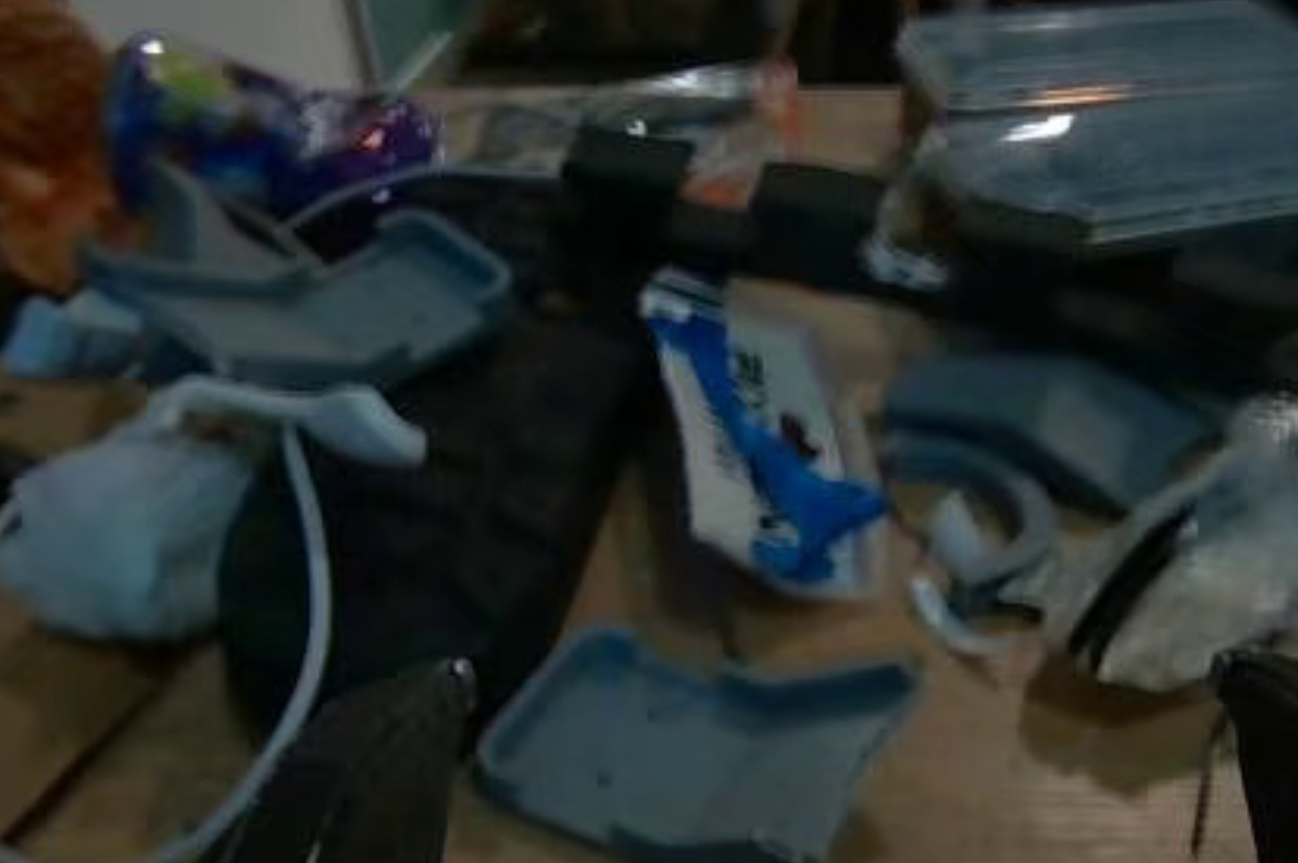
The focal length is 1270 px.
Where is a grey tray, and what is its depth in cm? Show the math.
Position in the image: (717, 780)
Endpoints: (487, 737), (856, 782)
Apparent span = sqrt((856 - 487)^2 + (782 - 737)^2) = 372 px
Actual span ≈ 7.3 cm
Distance from the camera = focal length * actual span / apparent span = 1270 * 7.3 / 372 = 24.9 cm
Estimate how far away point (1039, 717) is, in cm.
26.5
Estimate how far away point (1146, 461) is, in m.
0.322
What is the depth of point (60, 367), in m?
0.361
